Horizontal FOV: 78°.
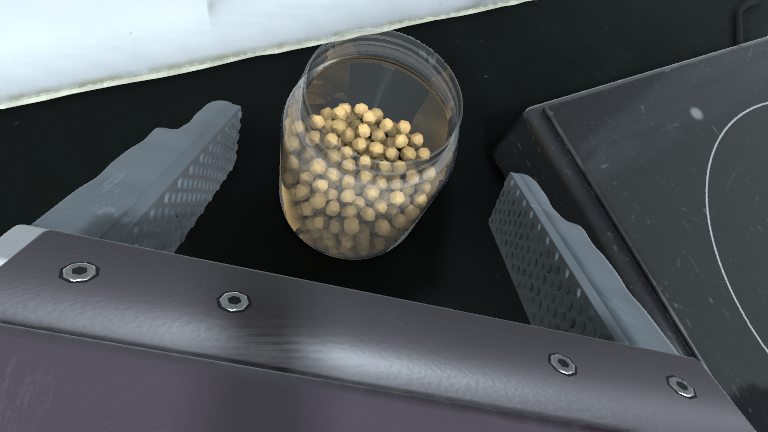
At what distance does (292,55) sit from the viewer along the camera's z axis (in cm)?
31.1

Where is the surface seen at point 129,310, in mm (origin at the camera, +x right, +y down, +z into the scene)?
(-33, 12, 61)

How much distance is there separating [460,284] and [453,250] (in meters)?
0.021

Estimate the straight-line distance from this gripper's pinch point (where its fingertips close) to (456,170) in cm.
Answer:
12.9

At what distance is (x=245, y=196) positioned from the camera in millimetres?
267

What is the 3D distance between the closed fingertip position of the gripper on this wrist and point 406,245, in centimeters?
10.0

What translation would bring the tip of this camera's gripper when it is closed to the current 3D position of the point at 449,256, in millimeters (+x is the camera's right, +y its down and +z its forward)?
(42, 42, 95)

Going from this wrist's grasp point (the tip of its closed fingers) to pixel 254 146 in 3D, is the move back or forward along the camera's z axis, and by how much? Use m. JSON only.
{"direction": "forward", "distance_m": 0.096}

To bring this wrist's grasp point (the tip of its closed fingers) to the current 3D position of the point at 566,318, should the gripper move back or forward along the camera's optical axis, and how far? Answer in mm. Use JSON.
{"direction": "back", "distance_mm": 61}

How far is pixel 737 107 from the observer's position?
284mm

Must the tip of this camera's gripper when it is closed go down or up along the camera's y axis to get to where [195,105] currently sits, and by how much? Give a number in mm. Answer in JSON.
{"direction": "up", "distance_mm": 47}

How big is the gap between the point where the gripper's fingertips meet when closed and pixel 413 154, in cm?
7.0

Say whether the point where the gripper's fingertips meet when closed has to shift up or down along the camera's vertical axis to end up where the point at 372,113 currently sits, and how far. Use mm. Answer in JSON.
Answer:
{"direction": "up", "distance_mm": 36}

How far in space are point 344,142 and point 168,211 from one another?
0.151 m

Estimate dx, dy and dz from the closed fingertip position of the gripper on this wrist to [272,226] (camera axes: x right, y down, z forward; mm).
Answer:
(-57, 24, 79)

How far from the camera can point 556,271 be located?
133 mm

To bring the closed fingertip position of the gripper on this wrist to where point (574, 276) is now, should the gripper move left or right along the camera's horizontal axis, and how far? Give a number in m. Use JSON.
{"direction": "right", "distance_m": 0.054}

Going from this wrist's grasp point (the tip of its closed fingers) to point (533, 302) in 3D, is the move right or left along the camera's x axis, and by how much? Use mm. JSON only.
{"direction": "right", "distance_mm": 49}

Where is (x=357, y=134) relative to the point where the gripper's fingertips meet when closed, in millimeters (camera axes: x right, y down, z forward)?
(-10, -24, 67)

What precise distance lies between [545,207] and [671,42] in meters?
0.330
